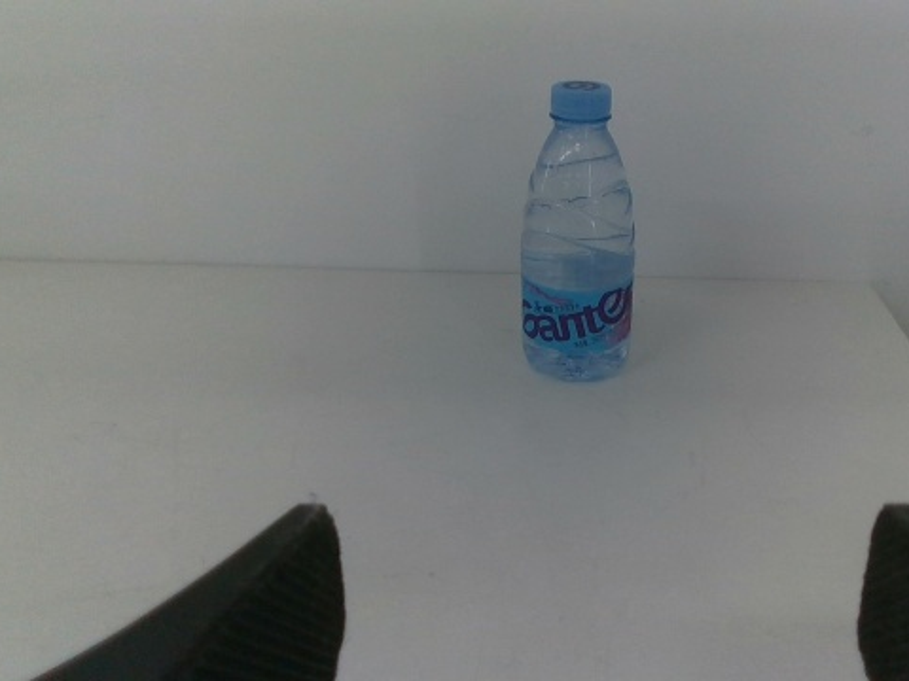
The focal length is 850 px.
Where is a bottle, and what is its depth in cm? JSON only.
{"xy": [578, 237], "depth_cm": 47.5}
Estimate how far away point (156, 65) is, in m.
0.583
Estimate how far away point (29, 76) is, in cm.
59.0
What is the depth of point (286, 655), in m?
0.099
